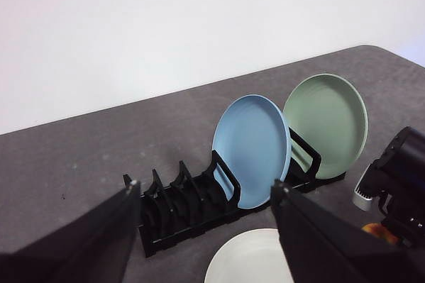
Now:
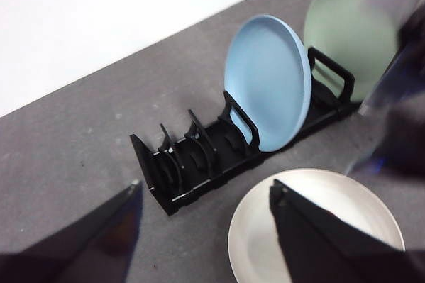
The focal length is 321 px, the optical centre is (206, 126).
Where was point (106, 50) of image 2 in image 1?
[102, 96]
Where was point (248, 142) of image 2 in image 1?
[228, 199]
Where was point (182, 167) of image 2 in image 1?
[171, 210]
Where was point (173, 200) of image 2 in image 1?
[154, 242]
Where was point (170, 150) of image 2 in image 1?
[155, 195]
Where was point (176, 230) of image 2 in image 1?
[152, 272]
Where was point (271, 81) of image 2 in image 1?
[255, 149]
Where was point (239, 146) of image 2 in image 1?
[219, 201]
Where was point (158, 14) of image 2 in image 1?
[157, 75]
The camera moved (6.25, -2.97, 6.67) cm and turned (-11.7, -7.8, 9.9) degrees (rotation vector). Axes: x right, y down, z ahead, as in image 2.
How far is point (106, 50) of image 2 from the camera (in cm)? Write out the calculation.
In image 1: (102, 96)
Lens distortion: small
Corrected for the turn = (102, 96) rotated by (11.7, 7.8, -9.9) degrees = (137, 45)
Disparity in x = 137 - 106 = 31 px
Pixels from centre = 137 - 206 = -69 px
Depth = (focal length * move right - pixels from centre * move ahead) / disparity = (321 * 6.25 - (-69) * 6.67) / 31 = (2006.25 - (-460.23)) / 31 = 2466.48 / 31 = 79.6 cm
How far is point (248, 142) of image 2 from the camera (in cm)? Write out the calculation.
In image 1: (228, 199)
Lens distortion: small
Corrected for the turn = (228, 199) rotated by (11.7, 7.8, -9.9) degrees = (278, 125)
Disparity in x = 278 - 248 = 30 px
Pixels from centre = 278 - 206 = 72 px
Depth = (focal length * move right - pixels from centre * move ahead) / disparity = (321 * 6.25 - 72 * 6.67) / 30 = (2006.25 - 480.24) / 30 = 1526.01 / 30 = 50.9 cm
